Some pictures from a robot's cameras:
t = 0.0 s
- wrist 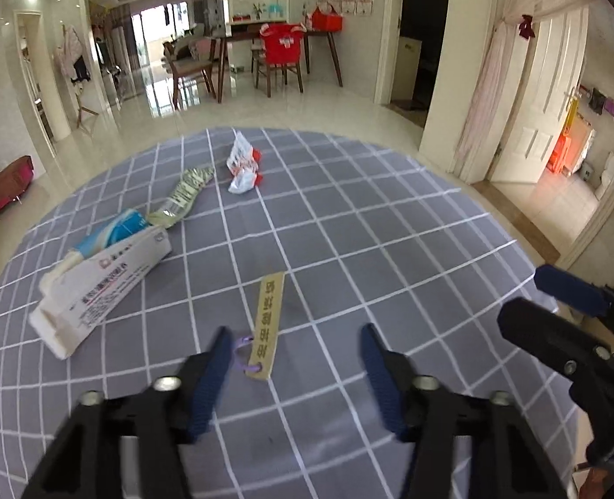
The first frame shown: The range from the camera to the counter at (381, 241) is 18.3cm.
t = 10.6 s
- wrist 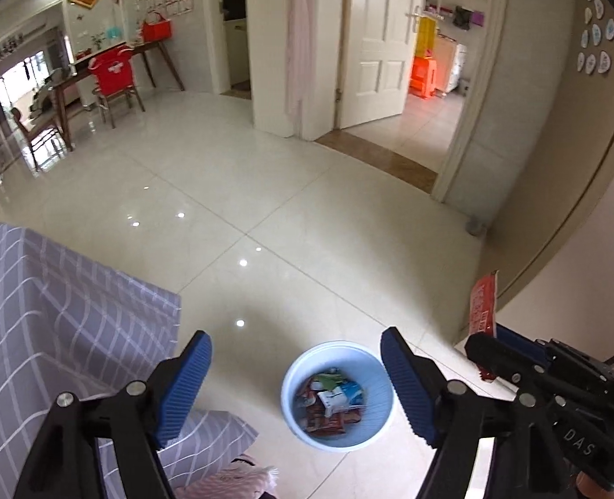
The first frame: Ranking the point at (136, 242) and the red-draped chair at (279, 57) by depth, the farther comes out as the red-draped chair at (279, 57).
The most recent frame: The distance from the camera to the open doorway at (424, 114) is 214.5cm.
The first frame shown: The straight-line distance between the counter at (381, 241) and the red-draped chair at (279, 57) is 263.6cm.
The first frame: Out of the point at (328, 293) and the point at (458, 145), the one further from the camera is the point at (458, 145).
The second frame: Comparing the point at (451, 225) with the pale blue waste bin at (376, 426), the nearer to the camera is the pale blue waste bin at (376, 426).
